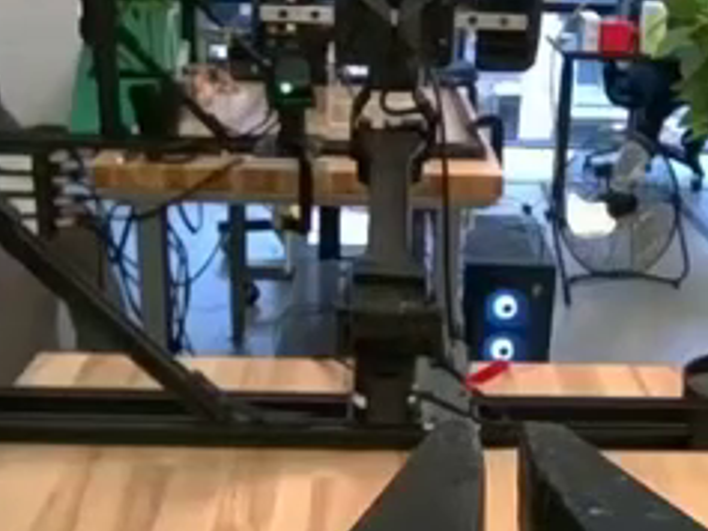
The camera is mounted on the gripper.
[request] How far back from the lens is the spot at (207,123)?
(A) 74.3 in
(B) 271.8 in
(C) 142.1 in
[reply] A
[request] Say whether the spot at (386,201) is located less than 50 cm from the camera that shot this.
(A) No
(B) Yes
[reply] A
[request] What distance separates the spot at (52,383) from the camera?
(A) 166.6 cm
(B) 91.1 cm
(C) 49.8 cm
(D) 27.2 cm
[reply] B
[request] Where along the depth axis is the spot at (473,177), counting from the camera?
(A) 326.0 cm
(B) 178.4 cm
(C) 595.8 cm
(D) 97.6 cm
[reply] B
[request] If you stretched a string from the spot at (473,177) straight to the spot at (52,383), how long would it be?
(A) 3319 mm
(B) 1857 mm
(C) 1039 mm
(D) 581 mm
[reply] C
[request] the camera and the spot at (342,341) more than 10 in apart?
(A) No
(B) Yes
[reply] B
